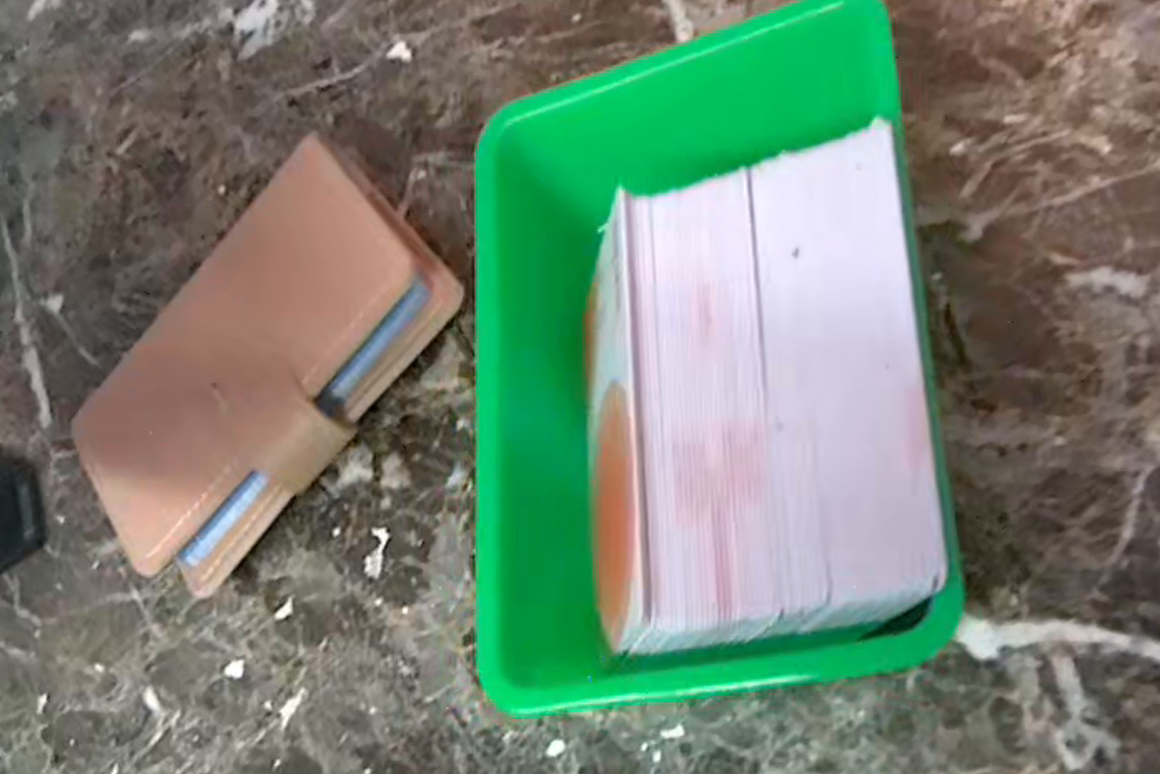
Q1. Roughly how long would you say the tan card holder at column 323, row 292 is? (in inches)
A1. 4.2 inches.

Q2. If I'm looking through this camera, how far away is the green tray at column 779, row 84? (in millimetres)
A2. 241 millimetres.

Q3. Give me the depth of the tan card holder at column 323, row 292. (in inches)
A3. 11.4 inches.

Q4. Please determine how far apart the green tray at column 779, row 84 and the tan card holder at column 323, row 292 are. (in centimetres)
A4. 12.6 centimetres.

